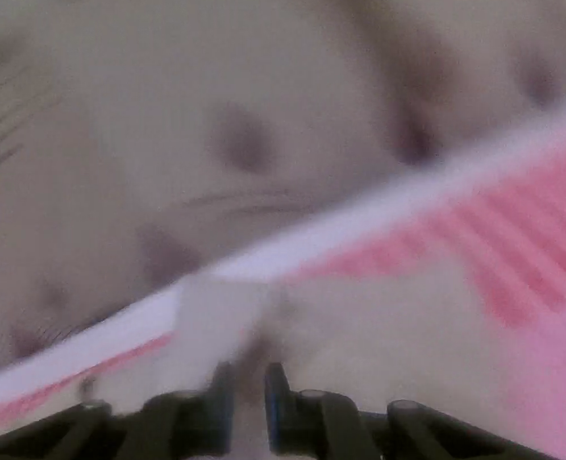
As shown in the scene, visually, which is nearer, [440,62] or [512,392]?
[512,392]

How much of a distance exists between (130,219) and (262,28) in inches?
8.65

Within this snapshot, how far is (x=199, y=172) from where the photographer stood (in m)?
0.384

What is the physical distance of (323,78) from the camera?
13.90 inches

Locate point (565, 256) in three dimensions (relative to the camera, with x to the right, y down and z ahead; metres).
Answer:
(0.161, 0.011, 0.199)

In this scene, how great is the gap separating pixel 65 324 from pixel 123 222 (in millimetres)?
162

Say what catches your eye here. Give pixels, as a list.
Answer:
- garment (225, 320)

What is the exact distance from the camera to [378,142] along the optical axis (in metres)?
0.377

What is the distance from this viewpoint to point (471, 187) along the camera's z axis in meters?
0.311

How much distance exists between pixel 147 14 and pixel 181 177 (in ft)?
0.515

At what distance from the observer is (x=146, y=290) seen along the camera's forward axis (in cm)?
42.6

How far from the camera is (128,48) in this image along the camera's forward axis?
332 millimetres

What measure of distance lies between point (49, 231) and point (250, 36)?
0.280 meters

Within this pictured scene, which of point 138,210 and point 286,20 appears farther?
point 138,210

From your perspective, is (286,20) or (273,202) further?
(273,202)

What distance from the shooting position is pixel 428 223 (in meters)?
0.297

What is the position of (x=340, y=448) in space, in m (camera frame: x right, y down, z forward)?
(0.011, 0.038, 0.066)

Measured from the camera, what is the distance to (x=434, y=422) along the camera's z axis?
7.5 cm
